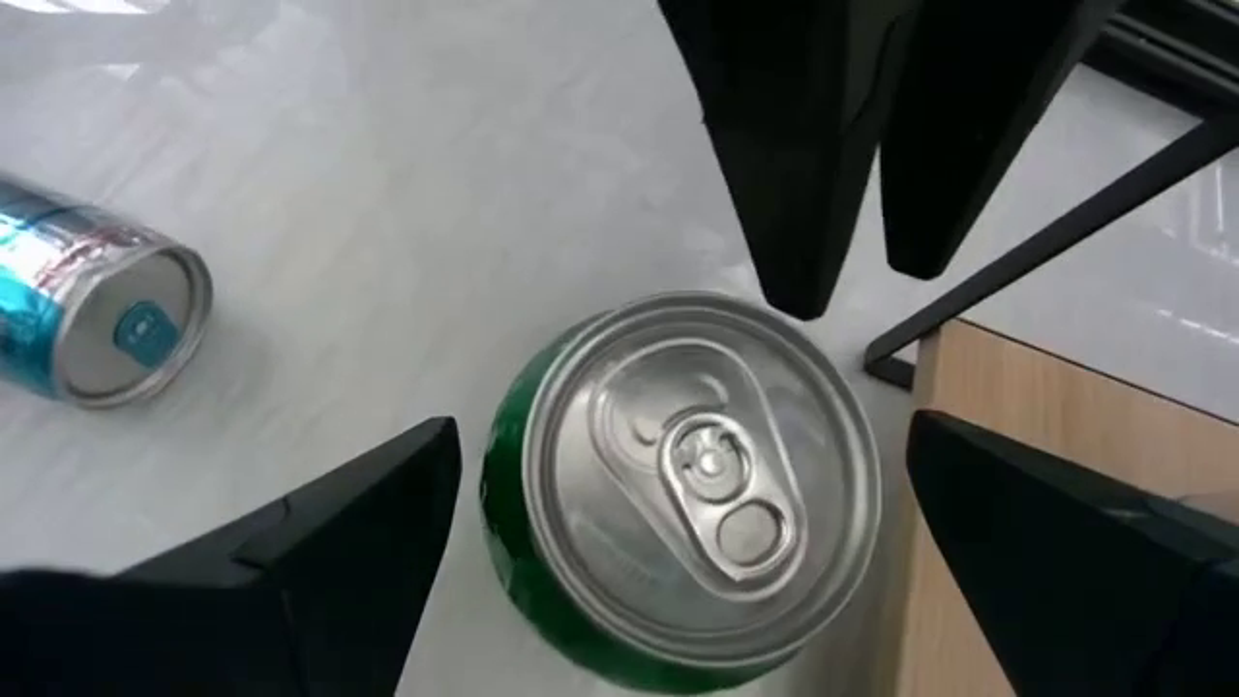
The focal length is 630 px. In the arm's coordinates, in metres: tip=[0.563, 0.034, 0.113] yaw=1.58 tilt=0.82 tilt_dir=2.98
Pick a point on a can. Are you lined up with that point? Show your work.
Can: at (105, 287)
Spot straight below the gripper: (679, 456)
Error right in the image ≈ -0.133 m
Error up in the image ≈ 0.051 m
Image right, in the arm's axes = (cos(yaw), sin(yaw)) = (cos(1.58), sin(1.58)) = (-0.009, 1.000)
Image up, in the arm's axes = (-sin(yaw), cos(yaw)) = (-1.000, -0.009)
Move = error right · image right + error up · image up = -0.133 · (-0.009, 1.000) + 0.051 · (-1.000, -0.009) = (-0.050, -0.133) m
Target = tip + move = (0.563, 0.034) + (-0.050, -0.133) = (0.513, -0.099) m
Distance to move = √((-0.050)² + (-0.133)²) = 0.142 m
Lined up (within 0.02 m)? 0.142 ≥ 0.02, so no
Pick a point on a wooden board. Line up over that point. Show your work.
Wooden board: at (992, 380)
Spot straight below the gripper: (679, 456)
Error right in the image ≈ 0.119 m
Error up in the image ≈ 0.046 m
Image right, in the arm's axes = (cos(yaw), sin(yaw)) = (cos(1.58), sin(1.58)) = (-0.009, 1.000)
Image up, in the arm's axes = (-sin(yaw), cos(yaw)) = (-1.000, -0.009)
Move = error right · image right + error up · image up = 0.119 · (-0.009, 1.000) + 0.046 · (-1.000, -0.009) = (-0.047, 0.119) m
Target = tip + move = (0.563, 0.034) + (-0.047, 0.119) = (0.516, 0.153) m
Distance to move = √((-0.047)² + 0.119²) = 0.128 m
Lined up before the move (within 0.02 m)? 0.128 ≥ 0.02, so no
